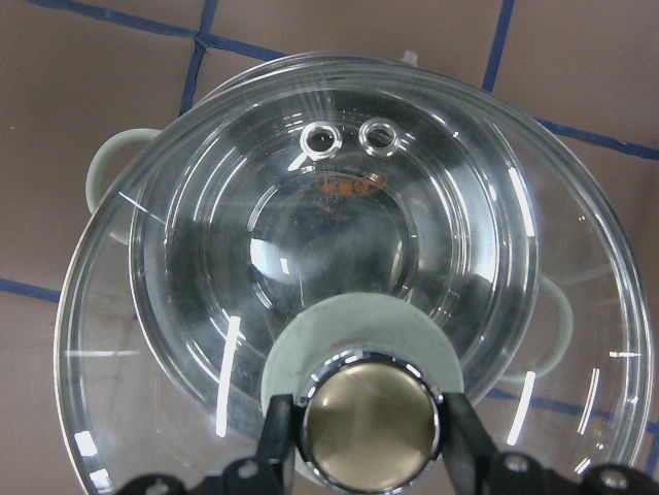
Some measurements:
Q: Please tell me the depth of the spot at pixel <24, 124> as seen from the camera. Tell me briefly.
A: Approximately 16.5in.
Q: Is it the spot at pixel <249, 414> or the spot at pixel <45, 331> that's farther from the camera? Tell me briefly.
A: Looks like the spot at pixel <45, 331>.
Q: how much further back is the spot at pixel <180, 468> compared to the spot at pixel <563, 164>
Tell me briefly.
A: Something like 1.3in.
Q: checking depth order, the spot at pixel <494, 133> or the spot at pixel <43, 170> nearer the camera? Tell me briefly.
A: The spot at pixel <494, 133> is nearer.
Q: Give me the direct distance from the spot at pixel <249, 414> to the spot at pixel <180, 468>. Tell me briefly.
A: My estimate is 1.6in.
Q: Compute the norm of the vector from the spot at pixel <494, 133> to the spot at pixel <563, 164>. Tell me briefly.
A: Roughly 1.2in in a straight line.
